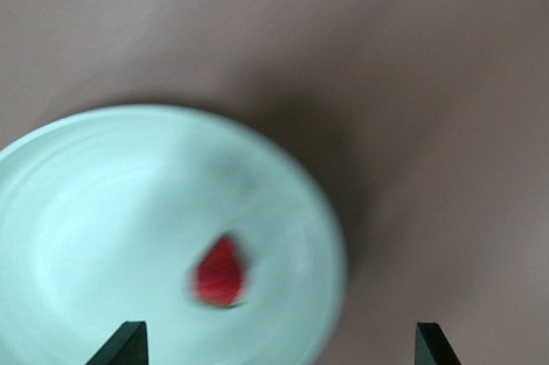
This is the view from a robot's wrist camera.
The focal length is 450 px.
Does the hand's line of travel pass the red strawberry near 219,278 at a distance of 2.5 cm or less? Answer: No.
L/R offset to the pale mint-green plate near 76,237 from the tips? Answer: Left: 11.5 cm.
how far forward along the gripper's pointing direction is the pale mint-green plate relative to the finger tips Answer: Approx. 7.6 cm.
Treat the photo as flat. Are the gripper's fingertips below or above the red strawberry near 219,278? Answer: Below.
